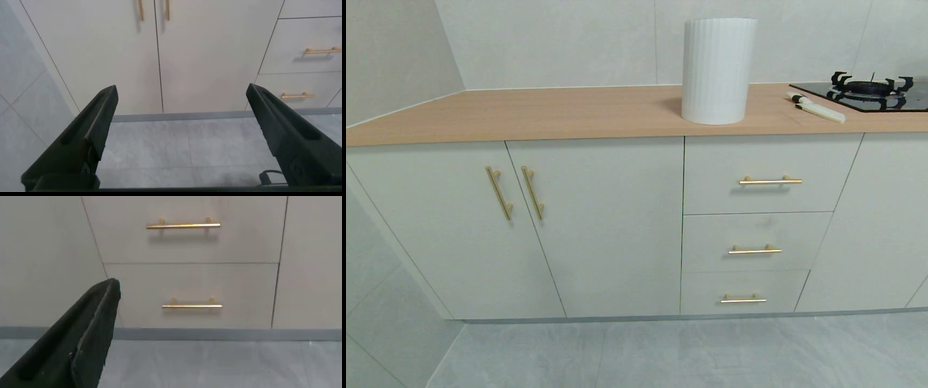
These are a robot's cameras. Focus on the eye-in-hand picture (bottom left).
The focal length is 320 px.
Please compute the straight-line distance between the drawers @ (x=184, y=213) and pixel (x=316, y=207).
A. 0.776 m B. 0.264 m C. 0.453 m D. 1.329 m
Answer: B.
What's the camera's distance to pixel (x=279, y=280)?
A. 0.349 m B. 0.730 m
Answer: B.
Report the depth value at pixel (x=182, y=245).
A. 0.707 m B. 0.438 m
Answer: A.
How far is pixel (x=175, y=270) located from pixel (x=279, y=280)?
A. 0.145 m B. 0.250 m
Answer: B.
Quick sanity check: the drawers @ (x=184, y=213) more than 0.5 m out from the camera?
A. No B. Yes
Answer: B.
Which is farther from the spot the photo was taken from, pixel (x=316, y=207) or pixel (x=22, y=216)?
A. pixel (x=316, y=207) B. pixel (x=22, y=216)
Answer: B.
